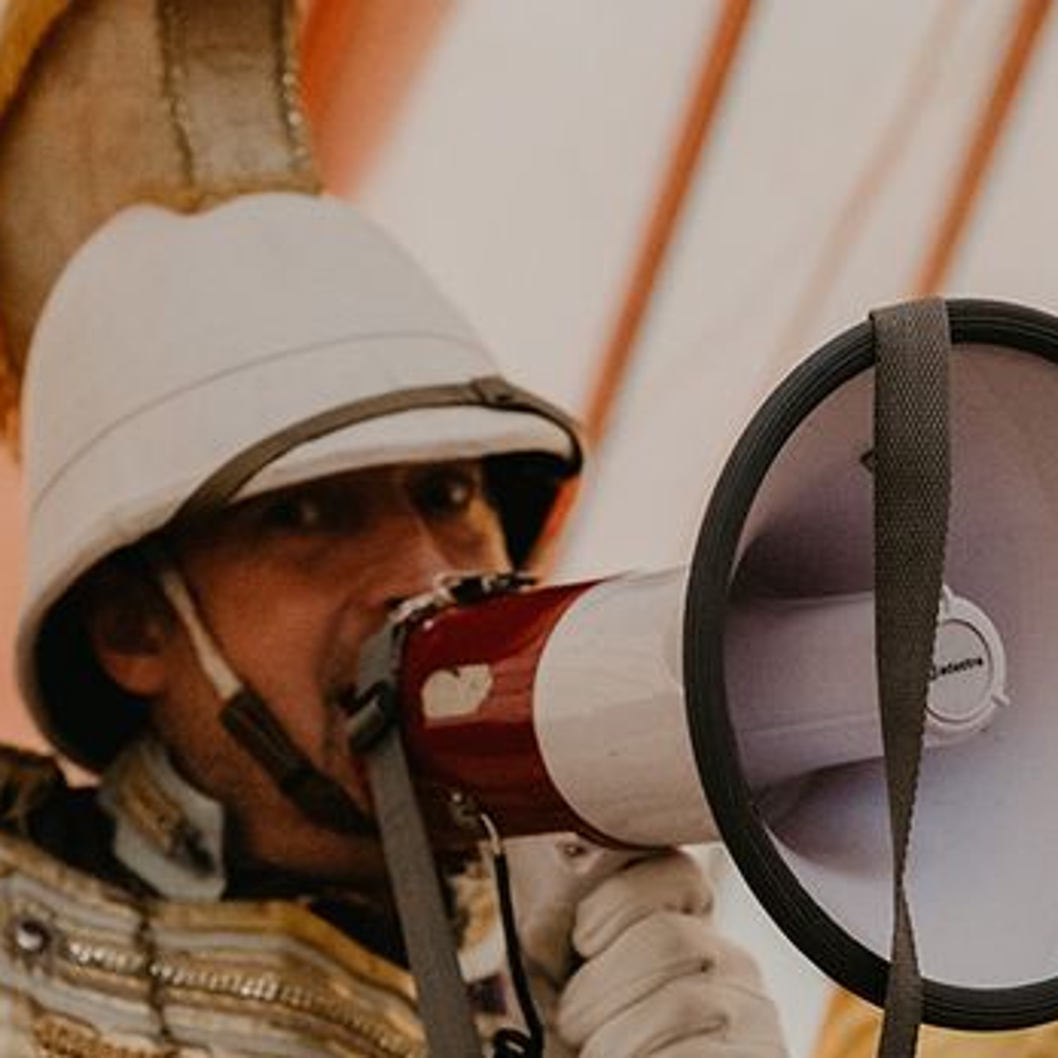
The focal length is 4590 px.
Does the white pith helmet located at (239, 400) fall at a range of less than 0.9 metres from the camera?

No

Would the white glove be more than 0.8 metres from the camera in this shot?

Yes

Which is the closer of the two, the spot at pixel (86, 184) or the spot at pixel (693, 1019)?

The spot at pixel (693, 1019)

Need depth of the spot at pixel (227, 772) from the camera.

1.99 metres

